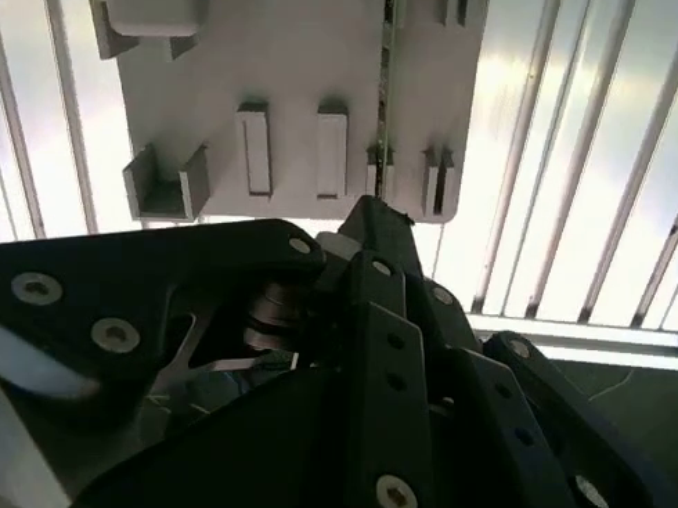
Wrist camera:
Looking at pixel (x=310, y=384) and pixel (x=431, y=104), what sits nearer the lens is pixel (x=310, y=384).
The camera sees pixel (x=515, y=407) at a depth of 9 cm.
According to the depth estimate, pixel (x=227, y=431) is 7 cm from the camera.
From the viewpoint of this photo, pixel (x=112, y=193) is 37 cm away.
